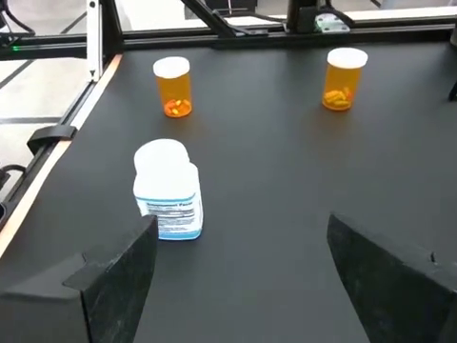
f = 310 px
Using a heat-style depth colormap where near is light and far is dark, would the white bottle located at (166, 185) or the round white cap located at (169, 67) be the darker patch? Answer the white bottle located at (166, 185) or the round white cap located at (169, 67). the round white cap
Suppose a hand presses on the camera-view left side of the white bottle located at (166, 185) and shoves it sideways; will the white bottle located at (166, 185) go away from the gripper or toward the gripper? toward the gripper
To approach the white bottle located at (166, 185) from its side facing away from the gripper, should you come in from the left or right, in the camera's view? left
